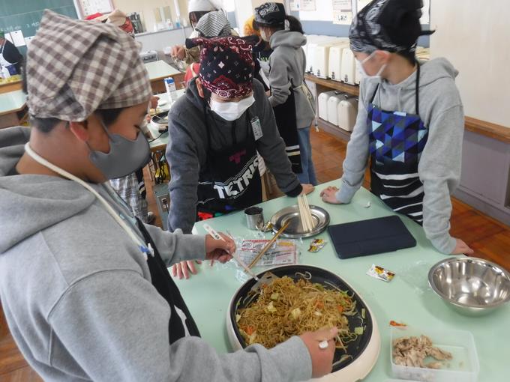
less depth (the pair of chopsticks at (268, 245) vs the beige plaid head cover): The beige plaid head cover
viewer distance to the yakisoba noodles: 48 inches
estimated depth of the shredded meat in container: 44 inches
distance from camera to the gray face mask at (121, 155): 39 inches
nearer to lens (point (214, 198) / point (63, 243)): Point (63, 243)
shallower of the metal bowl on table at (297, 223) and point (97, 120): Point (97, 120)
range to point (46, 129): 36 inches
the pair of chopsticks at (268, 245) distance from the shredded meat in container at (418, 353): 21 inches
